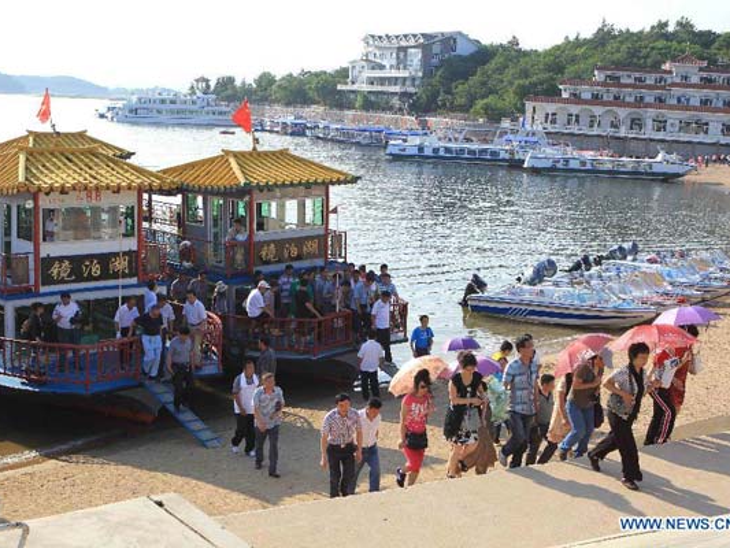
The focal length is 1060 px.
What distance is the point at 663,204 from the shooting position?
7313 centimetres

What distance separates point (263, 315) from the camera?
21133mm

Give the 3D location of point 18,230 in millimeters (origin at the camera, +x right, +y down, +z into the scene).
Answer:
(-6500, -809, 19797)

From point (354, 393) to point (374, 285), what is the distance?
2.31 metres

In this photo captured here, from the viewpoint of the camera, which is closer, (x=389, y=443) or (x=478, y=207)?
(x=389, y=443)

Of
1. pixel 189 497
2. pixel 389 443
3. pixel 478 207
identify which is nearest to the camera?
pixel 189 497

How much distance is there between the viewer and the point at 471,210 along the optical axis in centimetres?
6615

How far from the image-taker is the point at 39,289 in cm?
1944

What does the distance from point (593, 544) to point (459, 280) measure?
30.6 m

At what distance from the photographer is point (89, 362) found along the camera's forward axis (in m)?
18.6

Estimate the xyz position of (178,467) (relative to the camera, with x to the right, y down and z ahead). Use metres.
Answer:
(-2.93, 3.05, 16.64)

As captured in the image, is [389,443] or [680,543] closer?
[680,543]

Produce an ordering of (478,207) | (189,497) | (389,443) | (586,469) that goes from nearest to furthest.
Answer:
(586,469) < (189,497) < (389,443) < (478,207)

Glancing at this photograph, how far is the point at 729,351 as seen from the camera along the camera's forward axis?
26.7m

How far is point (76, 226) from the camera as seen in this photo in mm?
19919

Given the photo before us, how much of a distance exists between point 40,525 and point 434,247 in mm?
40463

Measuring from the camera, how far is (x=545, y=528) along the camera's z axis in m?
10.7

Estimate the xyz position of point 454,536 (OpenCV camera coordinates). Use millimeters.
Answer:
(873, 2572, 10402)

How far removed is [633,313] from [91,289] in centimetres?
1745

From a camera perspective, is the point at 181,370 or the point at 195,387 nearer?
the point at 181,370

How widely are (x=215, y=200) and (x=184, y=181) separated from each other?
3.26 ft

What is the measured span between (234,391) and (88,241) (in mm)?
5511

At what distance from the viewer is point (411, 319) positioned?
32989mm
